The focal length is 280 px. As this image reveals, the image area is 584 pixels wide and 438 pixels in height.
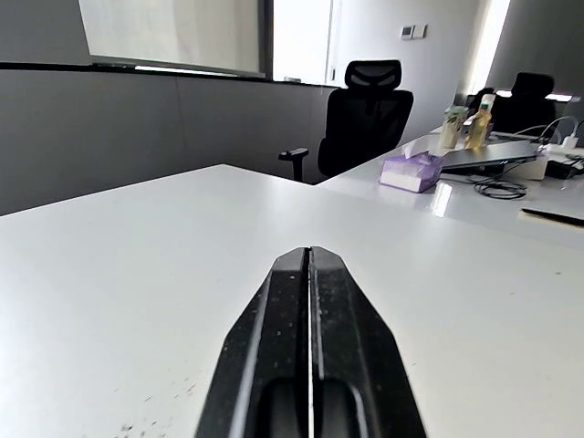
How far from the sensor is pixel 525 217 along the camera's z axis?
0.508 meters

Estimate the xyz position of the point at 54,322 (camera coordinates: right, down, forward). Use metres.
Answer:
(-0.210, 0.072, 0.234)

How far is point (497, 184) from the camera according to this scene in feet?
2.171

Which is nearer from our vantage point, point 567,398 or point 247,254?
point 567,398

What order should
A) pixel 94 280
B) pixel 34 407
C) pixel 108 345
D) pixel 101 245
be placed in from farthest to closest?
pixel 101 245, pixel 94 280, pixel 108 345, pixel 34 407

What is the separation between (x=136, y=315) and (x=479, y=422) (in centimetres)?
27.5

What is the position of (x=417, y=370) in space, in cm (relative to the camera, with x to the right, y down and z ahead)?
(8.7, 10.1, 21.1)

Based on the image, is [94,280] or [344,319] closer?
[344,319]

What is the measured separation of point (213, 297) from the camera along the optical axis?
0.272m

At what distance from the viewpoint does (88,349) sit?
0.702 feet

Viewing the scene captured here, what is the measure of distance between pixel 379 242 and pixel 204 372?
27.5cm

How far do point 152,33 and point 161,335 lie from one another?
138.7cm

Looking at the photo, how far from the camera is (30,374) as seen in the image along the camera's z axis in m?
0.192

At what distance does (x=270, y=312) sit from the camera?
0.064 metres

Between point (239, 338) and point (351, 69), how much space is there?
179.5 centimetres

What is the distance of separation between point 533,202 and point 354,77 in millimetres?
1301

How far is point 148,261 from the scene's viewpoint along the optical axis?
32.1 cm

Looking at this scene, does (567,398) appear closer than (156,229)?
Yes

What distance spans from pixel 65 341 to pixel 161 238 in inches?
6.68

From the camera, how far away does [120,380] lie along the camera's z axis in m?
0.193

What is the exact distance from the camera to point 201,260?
328 millimetres

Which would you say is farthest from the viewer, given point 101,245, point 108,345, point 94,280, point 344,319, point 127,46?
point 127,46

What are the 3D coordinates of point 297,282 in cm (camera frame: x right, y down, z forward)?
(-0.1, 1.2, 7.2)
